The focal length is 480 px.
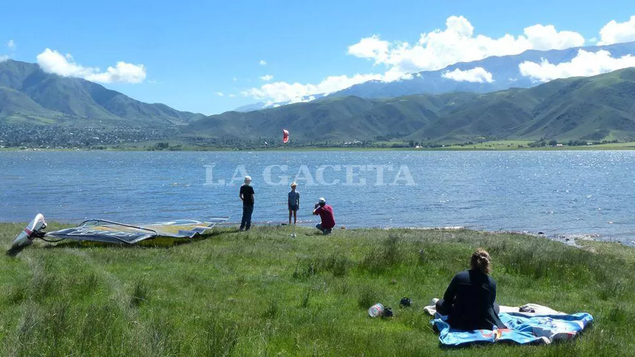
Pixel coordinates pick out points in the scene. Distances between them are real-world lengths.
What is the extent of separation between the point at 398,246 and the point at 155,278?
27.0ft

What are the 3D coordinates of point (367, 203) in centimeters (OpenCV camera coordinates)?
(579, 284, 5578)

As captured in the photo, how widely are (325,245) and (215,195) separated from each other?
4753 cm

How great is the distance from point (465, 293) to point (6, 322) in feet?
25.6

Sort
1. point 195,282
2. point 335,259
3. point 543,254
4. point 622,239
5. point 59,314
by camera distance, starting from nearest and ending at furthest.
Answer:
point 59,314
point 195,282
point 335,259
point 543,254
point 622,239

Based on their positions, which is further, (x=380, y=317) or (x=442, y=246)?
(x=442, y=246)

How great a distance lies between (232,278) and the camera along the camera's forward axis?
12.2 meters

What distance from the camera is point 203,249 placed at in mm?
16188

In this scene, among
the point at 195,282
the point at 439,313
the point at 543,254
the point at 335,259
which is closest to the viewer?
the point at 439,313

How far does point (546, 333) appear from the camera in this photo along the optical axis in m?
8.43

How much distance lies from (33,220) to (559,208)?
50.8 m

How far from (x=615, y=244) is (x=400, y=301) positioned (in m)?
24.5

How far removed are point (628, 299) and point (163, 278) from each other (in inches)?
457

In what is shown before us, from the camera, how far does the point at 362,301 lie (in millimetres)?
10359

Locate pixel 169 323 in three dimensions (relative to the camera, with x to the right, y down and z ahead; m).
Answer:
(-2.45, 2.41, 8.00)

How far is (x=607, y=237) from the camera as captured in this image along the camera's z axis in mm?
35094

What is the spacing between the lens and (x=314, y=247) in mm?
17438

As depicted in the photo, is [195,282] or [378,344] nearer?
[378,344]

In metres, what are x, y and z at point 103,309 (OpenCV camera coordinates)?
(-3.74, 2.29, 8.42)

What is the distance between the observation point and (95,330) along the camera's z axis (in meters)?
7.26

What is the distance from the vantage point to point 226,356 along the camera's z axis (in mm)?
6621

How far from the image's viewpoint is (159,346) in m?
6.57
